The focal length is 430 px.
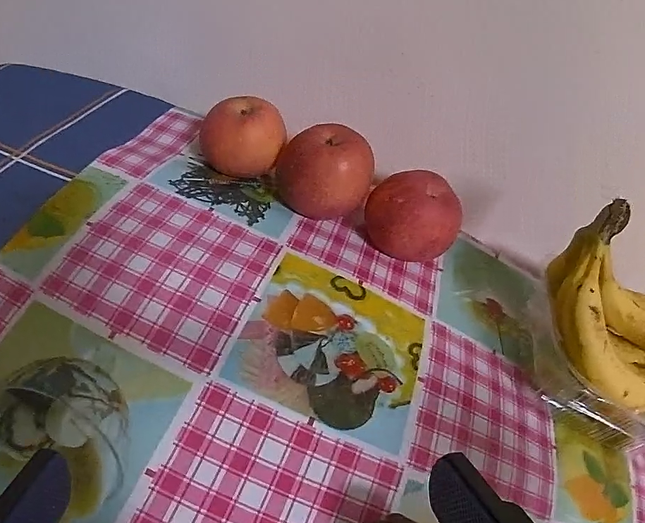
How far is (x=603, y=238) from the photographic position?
0.271 m

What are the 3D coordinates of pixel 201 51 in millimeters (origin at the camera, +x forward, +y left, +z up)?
(382, 109, 212)

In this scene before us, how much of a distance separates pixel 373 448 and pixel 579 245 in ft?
0.704

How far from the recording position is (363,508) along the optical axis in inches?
8.01

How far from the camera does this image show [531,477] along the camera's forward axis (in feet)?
0.804

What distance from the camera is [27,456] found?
0.525ft

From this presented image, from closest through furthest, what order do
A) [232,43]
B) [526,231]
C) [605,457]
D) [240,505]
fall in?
[240,505], [605,457], [232,43], [526,231]

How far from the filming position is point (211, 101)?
0.411 meters

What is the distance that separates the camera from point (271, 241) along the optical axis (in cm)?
31.5

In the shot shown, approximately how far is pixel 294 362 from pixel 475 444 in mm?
130

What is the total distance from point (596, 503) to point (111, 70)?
618 millimetres

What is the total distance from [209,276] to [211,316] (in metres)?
0.031

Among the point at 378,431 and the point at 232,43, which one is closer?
the point at 378,431

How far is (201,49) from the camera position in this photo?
0.381m

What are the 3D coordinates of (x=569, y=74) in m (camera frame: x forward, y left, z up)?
(0.305, -0.217, 0.166)

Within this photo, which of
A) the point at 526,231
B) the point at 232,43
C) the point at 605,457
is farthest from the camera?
the point at 526,231

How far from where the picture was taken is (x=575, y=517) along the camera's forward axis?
0.234 meters

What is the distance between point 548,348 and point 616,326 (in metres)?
0.073

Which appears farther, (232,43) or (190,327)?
(232,43)

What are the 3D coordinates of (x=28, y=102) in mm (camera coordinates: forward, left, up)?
(360, 298, 184)

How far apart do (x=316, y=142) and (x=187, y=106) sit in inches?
7.06

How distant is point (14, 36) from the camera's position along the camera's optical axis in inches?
15.41

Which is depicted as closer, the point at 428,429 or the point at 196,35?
the point at 428,429
